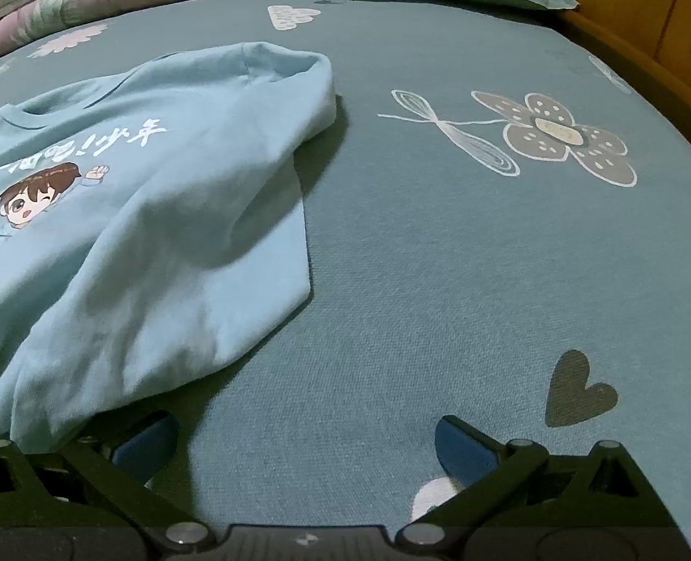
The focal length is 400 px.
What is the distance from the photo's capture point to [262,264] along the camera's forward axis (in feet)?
0.56

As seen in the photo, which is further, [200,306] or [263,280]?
[263,280]

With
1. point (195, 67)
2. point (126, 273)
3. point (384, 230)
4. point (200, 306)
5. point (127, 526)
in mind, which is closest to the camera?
point (127, 526)

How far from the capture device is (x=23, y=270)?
0.326 feet

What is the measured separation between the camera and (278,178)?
0.653ft

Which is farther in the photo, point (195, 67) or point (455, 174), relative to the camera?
point (195, 67)

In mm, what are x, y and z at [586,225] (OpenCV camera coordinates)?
(156, -39, 223)

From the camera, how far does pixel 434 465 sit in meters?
0.13

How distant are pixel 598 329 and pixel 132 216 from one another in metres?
0.21

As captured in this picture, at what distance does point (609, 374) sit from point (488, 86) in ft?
0.97

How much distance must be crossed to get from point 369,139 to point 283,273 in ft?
0.43

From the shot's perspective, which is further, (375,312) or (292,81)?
(292,81)

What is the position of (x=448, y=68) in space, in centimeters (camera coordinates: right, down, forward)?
(10.9, -21.8, 35.9)

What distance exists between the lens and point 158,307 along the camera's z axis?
127mm

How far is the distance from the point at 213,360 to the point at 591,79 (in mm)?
592

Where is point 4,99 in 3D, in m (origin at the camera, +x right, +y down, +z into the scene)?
(-0.423, -0.251, 0.330)

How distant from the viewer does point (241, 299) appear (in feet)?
0.51

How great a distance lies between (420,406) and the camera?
0.14 metres

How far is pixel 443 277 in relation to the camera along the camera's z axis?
0.18 meters

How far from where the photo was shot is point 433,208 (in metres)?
0.21

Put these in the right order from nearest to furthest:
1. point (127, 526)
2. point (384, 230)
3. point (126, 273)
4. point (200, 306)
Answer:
point (127, 526), point (126, 273), point (200, 306), point (384, 230)

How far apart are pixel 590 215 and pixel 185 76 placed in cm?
31.3

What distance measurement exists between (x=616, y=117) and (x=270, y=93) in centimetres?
39.3
